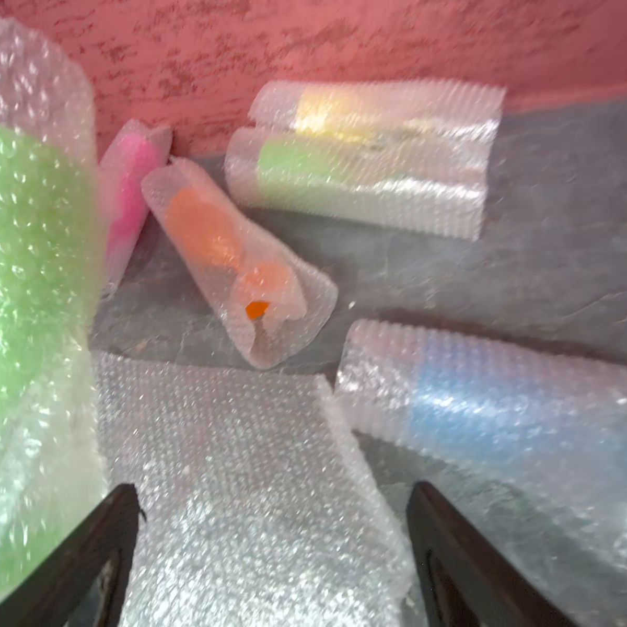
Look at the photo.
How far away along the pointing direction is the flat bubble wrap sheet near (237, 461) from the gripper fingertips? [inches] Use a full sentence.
Moving straight along its axis, the tool tip reaches the level of the flat bubble wrap sheet near (237, 461) after 7.3 inches.

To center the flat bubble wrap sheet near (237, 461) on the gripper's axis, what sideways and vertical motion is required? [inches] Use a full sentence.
It's 1.2 inches left and 7.6 inches down in the gripper's frame.

